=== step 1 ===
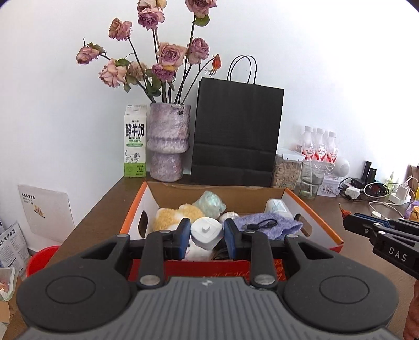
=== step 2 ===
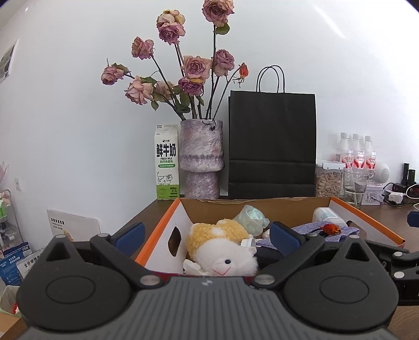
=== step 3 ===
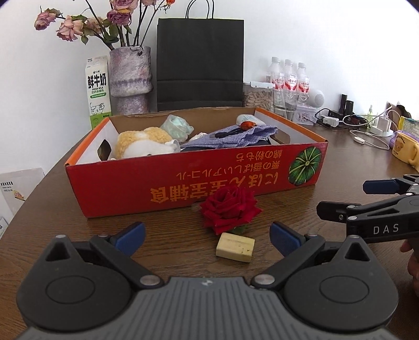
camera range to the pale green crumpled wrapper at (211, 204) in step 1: 37.9 centimetres
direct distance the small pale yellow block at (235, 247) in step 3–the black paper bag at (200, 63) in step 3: 51.2 centimetres
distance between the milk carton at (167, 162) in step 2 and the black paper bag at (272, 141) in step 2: 31.3 centimetres
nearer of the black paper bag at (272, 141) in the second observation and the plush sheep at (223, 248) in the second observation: the plush sheep
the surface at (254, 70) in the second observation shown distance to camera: 58.1 centimetres
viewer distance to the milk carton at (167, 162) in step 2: 58.0 centimetres
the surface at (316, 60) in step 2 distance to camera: 53.8 centimetres
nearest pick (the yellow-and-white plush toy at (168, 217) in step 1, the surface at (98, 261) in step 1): the surface at (98, 261) in step 1
